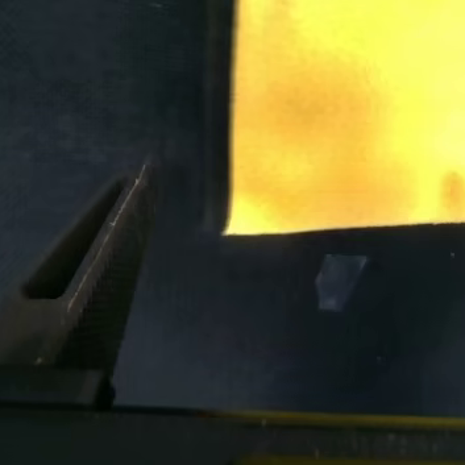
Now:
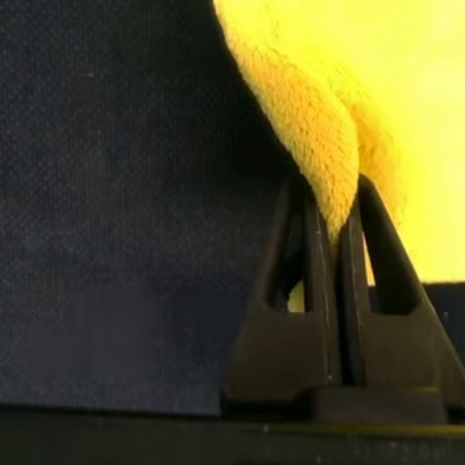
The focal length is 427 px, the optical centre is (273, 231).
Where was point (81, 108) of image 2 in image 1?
[148, 36]
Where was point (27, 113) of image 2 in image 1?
[101, 37]
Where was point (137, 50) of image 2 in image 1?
out of view
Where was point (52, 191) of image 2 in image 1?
[117, 109]
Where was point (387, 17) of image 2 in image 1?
out of view
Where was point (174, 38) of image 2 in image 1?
out of view
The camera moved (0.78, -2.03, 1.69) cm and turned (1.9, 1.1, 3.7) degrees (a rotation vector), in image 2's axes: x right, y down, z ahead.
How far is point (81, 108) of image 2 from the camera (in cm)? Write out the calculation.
Same point in image 1: (148, 36)
Lens distortion: small
With the camera's turn undone = (148, 36) rotated by (-1.9, -1.1, -3.7) degrees = (129, 60)
Shift in x = 129 - 81 = 48 px
Pixels from centre = 129 - 273 = -144 px
Depth = (focal length * move right - pixels from centre * move ahead) / shift = (427 * 0.78 - (-144) * 1.69) / 48 = (333.06 - (-243.36)) / 48 = 576.42 / 48 = 12.0 cm
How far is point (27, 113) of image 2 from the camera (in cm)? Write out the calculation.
Same point in image 1: (101, 37)
Lens distortion: small
With the camera's turn undone = (101, 37) rotated by (-1.9, -1.1, -3.7) degrees = (82, 64)
Shift in x = 82 - 27 = 55 px
Pixels from centre = 82 - 273 = -191 px
Depth = (focal length * move right - pixels from centre * move ahead) / shift = (427 * 0.78 - (-191) * 1.69) / 55 = (333.06 - (-322.79)) / 55 = 655.85 / 55 = 11.9 cm
